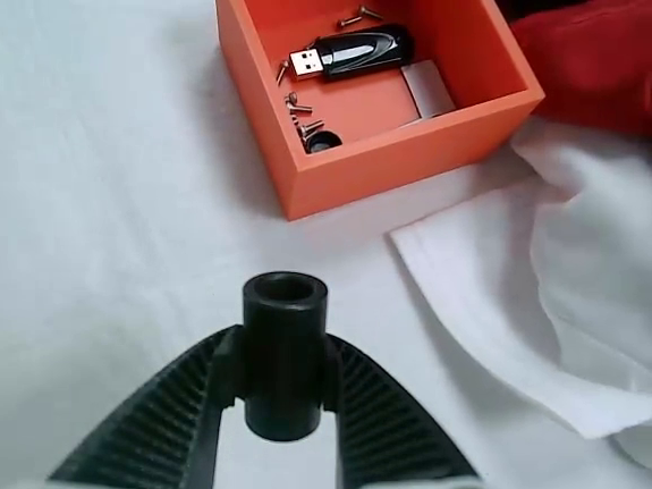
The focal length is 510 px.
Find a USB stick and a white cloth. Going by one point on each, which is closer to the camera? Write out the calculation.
USB stick: at (378, 48), depth ≈ 24.3 cm
White cloth: at (534, 271), depth ≈ 21.3 cm
Compare the depths: 21.3 < 24.3
Closer: white cloth
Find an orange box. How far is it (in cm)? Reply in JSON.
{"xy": [464, 34], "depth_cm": 22.7}
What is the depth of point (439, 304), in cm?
22.5
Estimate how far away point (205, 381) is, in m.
0.113
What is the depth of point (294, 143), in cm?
18.4
